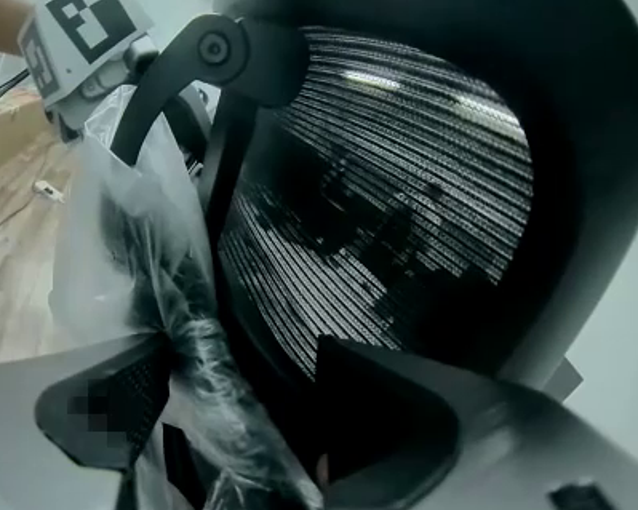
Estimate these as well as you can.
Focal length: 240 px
The estimated depth of the surface at 50,215 from the camera is 90.1 cm.
Taking depth into account, the surface at 53,151 and the surface at 147,59 are 263.0 cm apart.
Between the surface at 53,151 and the surface at 69,114, the more distant from the lens is the surface at 53,151.
From the viewpoint of this photo, the surface at 147,59 is 11.4 cm away.
Along the camera's viewing axis, the surface at 104,75 is 10.0 cm out.
From the viewpoint of this photo, the surface at 90,15 is 6.3 cm away.
The distance from the surface at 50,215 to the surface at 104,75 is 169.7 cm.
